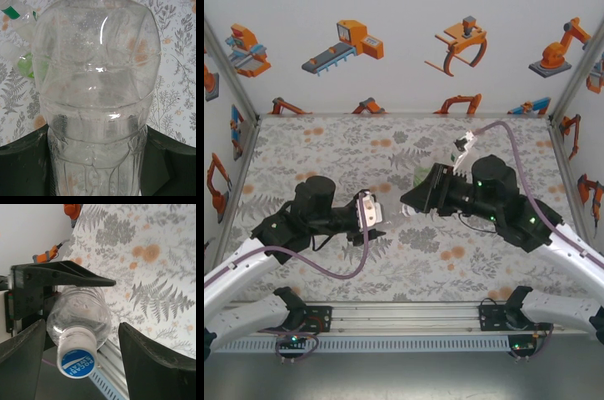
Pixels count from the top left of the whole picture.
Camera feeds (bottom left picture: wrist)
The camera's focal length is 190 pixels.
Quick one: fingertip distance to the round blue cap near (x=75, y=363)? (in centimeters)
3.4 centimeters
